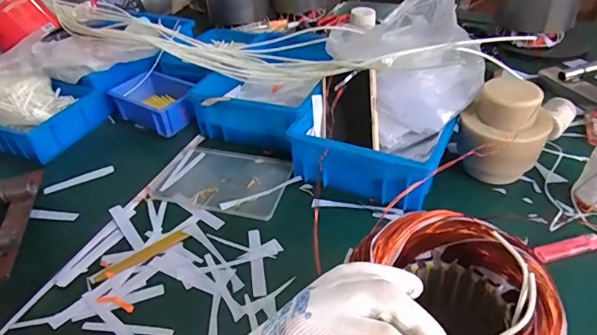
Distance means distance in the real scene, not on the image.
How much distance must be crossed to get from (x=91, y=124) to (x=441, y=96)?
0.57 meters

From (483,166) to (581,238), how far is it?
0.15m

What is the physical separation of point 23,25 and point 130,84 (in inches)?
11.41

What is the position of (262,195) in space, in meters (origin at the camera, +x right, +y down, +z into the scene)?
(-0.050, 0.039, 0.618)

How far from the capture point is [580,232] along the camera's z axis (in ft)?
1.75

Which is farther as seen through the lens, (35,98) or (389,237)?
(35,98)

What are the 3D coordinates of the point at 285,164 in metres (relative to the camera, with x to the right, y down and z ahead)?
(-0.020, -0.004, 0.668)

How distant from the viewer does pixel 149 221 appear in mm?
589

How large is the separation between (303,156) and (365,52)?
181mm

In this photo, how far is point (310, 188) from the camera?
63.4cm

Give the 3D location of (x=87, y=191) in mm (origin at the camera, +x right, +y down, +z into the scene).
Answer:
(-307, 35, 640)

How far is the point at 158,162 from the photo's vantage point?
0.68 meters

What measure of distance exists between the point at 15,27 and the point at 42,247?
0.56m

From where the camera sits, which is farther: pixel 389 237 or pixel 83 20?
pixel 83 20

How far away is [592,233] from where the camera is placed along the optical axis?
527 mm

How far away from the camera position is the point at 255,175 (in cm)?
65.4

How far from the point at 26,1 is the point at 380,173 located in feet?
2.51

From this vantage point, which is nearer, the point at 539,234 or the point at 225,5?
the point at 539,234

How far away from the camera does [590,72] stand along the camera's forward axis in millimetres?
786

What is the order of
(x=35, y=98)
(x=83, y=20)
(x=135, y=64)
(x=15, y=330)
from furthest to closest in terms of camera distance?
1. (x=83, y=20)
2. (x=135, y=64)
3. (x=35, y=98)
4. (x=15, y=330)

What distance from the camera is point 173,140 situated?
73.1 centimetres

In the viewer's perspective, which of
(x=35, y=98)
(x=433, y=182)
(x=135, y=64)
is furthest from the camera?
(x=135, y=64)

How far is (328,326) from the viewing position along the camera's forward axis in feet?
0.74
